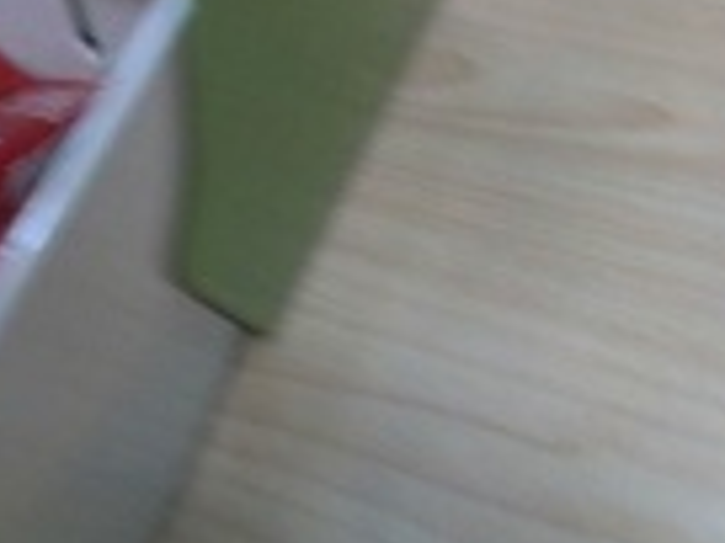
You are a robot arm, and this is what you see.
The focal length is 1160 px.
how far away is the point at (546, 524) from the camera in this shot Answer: 23.6 cm
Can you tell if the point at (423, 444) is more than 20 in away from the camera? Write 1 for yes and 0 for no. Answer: 0
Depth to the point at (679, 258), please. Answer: 27.1 cm
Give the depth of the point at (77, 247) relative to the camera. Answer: 14.4 cm
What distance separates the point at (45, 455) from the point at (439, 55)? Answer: 17.9 cm
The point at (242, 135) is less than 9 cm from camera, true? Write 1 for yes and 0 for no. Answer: 0
